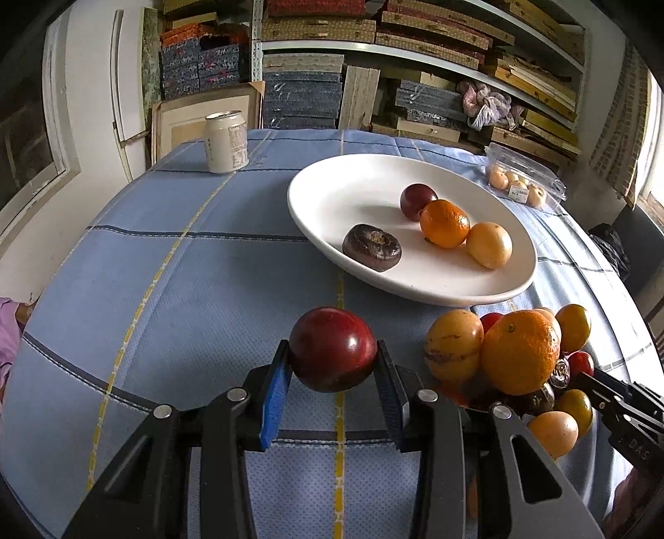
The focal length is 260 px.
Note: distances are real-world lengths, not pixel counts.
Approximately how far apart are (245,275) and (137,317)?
0.320 feet

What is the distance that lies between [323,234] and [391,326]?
0.098 m

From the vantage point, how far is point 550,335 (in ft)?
0.303

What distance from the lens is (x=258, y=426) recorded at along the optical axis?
6.8 cm

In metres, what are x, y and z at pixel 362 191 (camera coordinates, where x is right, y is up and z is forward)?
(0.034, 0.106, 0.285)

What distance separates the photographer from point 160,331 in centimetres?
15.0

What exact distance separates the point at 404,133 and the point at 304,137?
0.888 meters

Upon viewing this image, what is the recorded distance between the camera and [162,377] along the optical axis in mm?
128

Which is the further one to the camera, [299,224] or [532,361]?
[299,224]

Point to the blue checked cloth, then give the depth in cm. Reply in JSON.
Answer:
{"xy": [199, 290], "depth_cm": 17.8}

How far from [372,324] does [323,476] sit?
0.104 m

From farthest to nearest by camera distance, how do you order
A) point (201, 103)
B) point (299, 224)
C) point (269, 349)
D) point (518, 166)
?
1. point (201, 103)
2. point (518, 166)
3. point (299, 224)
4. point (269, 349)

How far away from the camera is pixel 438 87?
37.91 inches

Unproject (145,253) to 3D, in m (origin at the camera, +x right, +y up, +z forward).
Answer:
(-0.185, 0.029, 0.200)

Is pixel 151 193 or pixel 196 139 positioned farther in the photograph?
pixel 196 139

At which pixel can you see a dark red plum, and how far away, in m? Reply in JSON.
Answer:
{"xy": [332, 349], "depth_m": 0.098}

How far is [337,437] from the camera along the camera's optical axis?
11.9 cm

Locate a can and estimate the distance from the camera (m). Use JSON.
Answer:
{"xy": [226, 142], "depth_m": 0.290}

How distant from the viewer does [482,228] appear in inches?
7.70

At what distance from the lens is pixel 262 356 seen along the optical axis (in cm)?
14.9
